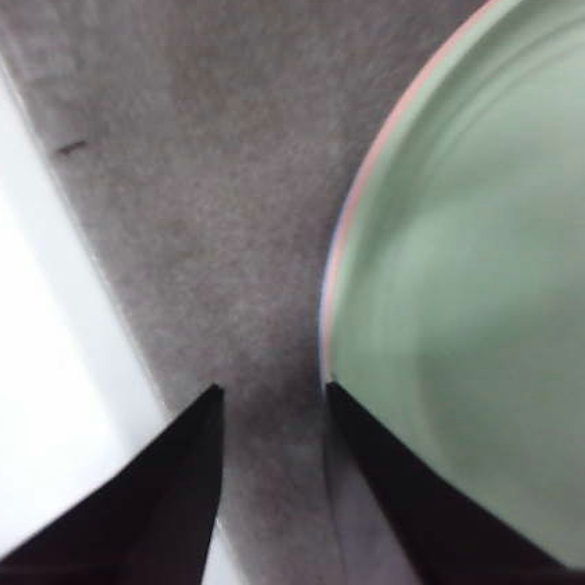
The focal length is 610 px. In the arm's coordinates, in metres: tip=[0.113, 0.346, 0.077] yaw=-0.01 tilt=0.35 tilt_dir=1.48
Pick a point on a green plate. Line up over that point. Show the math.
Green plate: pixel (508, 301)
Spot straight below the gripper: (268, 354)
Error right in the picture ≈ 0.070 m
Error up in the picture ≈ 0.017 m
Picture right, in the arm's axes = (cos(yaw), sin(yaw)) = (cos(-0.01), sin(-0.01)) = (1.000, -0.010)
Picture up, in the arm's axes = (-sin(yaw), cos(yaw)) = (0.010, 1.000)
Move = error right × picture right + error up × picture up = 0.070 × (1.000, -0.010) + 0.017 × (0.010, 1.000) = (0.070, 0.016) m
Target = tip + move = (0.113, 0.346) + (0.070, 0.016) = (0.183, 0.362) m
Length of the move = √(0.070² + 0.016²) = 0.072 m
Already lined up (within 0.02 m)? 0.072 ≥ 0.02, so no
